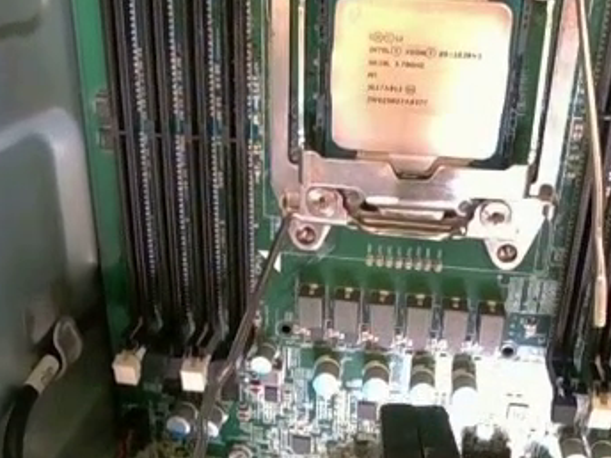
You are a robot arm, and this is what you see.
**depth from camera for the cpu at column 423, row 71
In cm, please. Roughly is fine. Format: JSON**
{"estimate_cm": 17}

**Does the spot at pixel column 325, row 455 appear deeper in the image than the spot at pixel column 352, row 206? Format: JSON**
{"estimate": true}

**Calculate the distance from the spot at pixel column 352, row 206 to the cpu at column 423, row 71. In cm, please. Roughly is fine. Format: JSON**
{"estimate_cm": 4}

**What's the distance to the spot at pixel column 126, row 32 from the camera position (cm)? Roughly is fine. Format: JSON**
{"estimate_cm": 18}

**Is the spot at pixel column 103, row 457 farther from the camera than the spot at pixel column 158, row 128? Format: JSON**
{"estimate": true}

